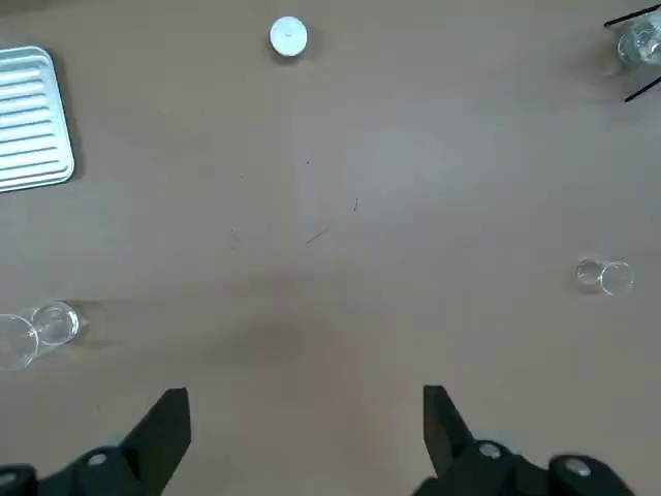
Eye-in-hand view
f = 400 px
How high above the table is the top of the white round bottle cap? around 4.0 centimeters
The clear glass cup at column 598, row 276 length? around 8.8 centimeters
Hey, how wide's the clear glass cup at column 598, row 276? around 5.2 centimeters
